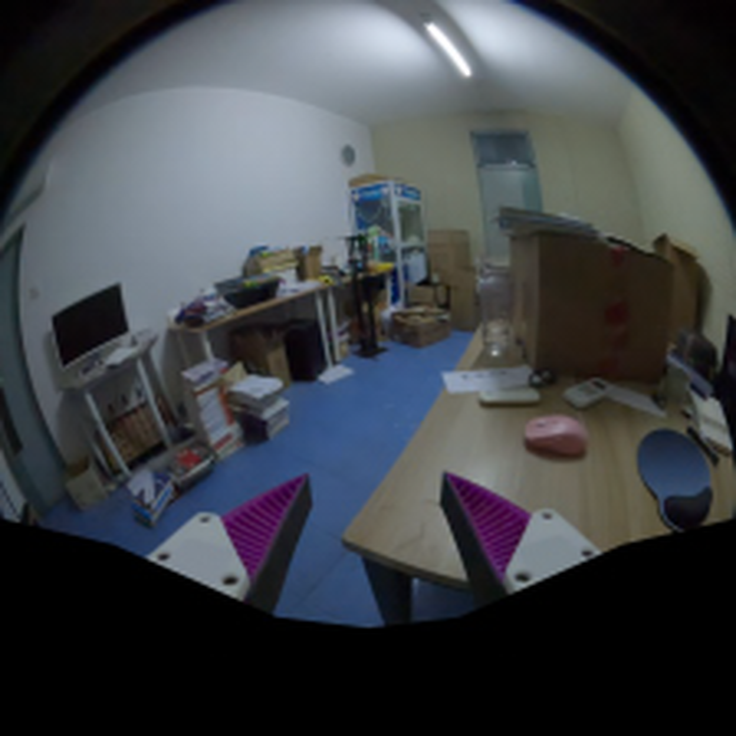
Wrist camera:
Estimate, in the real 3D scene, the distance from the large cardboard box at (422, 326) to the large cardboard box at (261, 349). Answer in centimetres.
150.0 centimeters

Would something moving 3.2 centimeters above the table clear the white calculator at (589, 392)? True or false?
True

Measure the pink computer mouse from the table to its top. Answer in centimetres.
3.6 centimeters

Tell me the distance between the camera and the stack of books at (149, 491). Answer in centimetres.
106.4 centimeters

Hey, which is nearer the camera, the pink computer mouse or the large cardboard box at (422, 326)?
The pink computer mouse

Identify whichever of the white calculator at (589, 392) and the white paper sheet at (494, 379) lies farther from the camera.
The white paper sheet

